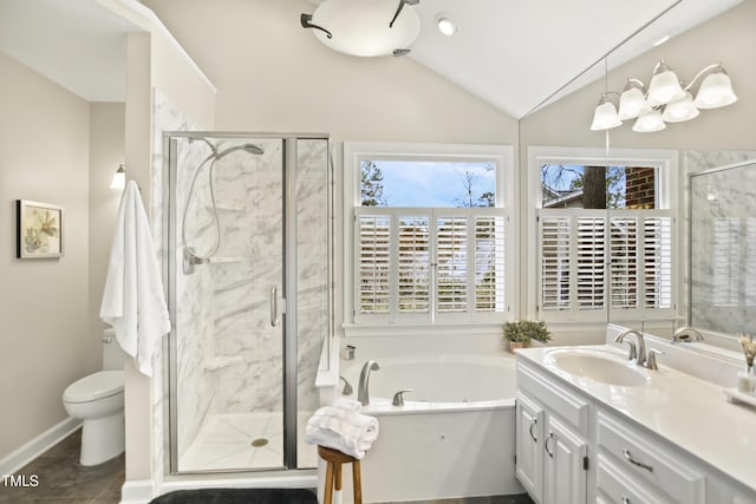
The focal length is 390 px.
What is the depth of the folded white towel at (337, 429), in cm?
162.9
